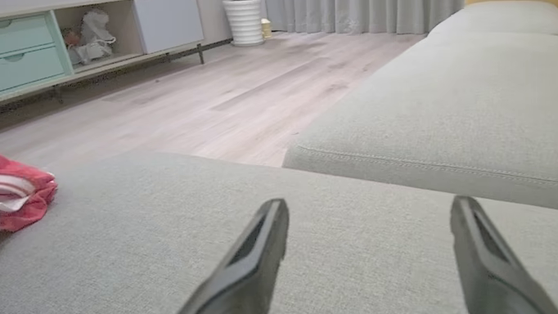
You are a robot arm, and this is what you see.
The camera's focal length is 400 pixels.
I need to know: is the point at x=125, y=15 nearer the camera than the point at x=358, y=113 is?
A. No B. Yes
A
So how far away from us is the point at x=374, y=14 in this picture?
A. 32.8 ft B. 12.4 ft C. 20.2 ft D. 7.6 ft
B
Compute the depth difference, the point at x=440, y=50 minus the point at x=47, y=224.
A. 1.1 ft B. 2.0 ft C. 3.8 ft D. 0.6 ft
B
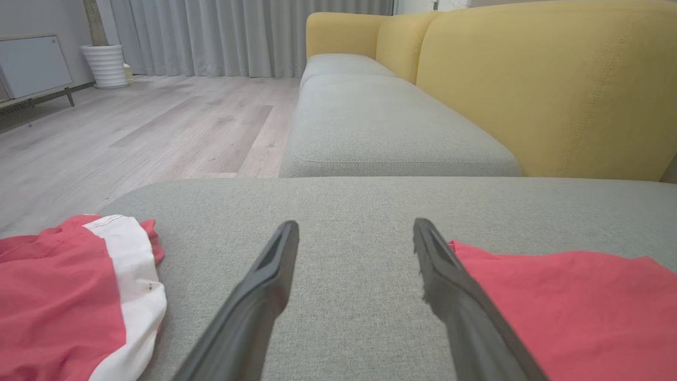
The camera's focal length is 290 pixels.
I need to know: is the point at x=331, y=30 nearer the camera than the point at x=456, y=70 is?
A. Yes B. No
B
So how far away from us is the point at x=611, y=332 in this picture?
A. 1.2 ft B. 0.3 ft C. 2.3 ft D. 0.6 ft
D
Compute the depth difference, the point at x=410, y=69 minus the point at x=477, y=210.
A. 2.3 ft B. 7.4 ft C. 4.2 ft D. 13.1 ft
C
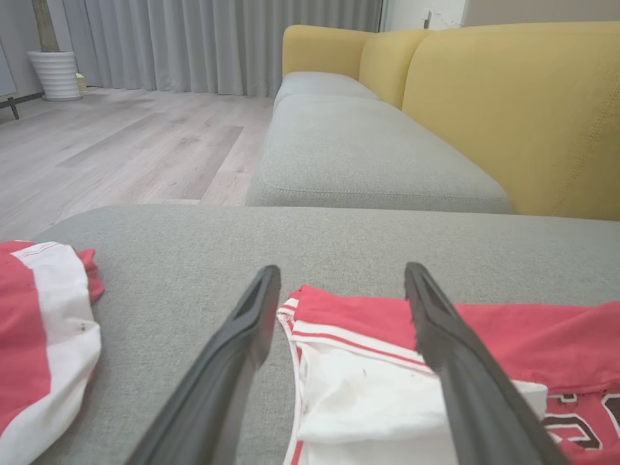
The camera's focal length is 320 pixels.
I need to know: is the point at x=204, y=181 nearer the camera than the point at x=77, y=99 is?
A. Yes B. No
A
So how far away from us is the point at x=58, y=78 in this picture?
A. 5.4 ft B. 9.0 ft
B
Compute the depth difference, the point at x=201, y=57 minus the point at x=221, y=378.
A. 30.8 ft B. 18.3 ft C. 6.5 ft D. 10.9 ft
D
